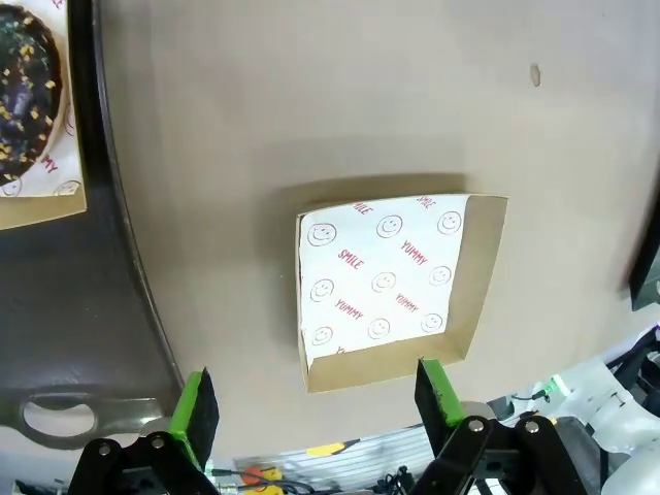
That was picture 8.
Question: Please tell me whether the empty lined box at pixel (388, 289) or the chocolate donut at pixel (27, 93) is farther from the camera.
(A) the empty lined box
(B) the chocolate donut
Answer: A

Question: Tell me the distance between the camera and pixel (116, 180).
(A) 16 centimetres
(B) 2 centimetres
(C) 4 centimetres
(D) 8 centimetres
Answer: A

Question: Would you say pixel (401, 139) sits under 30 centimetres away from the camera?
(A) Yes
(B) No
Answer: A

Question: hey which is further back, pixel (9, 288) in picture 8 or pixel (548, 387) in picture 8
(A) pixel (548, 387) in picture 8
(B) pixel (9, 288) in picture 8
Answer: A

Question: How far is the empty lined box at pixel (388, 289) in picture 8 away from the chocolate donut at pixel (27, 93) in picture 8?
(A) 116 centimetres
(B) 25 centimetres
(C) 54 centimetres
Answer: B

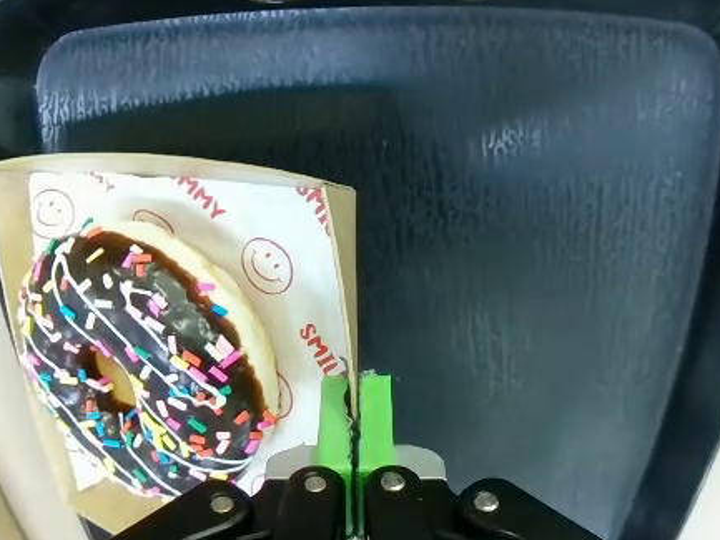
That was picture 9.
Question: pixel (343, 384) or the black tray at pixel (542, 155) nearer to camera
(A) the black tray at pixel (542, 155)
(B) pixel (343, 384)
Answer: B

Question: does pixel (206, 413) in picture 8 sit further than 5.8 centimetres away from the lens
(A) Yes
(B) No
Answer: A

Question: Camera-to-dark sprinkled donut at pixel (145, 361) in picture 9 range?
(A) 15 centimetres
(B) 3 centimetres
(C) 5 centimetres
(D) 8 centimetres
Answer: A

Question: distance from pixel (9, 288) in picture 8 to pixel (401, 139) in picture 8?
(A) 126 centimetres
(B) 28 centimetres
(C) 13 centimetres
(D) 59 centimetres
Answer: B

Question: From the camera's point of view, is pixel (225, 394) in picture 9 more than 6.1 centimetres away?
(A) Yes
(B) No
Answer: A

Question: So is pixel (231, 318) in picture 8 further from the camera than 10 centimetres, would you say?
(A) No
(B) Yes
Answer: B

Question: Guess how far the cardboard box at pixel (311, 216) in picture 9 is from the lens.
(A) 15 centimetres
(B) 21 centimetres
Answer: A

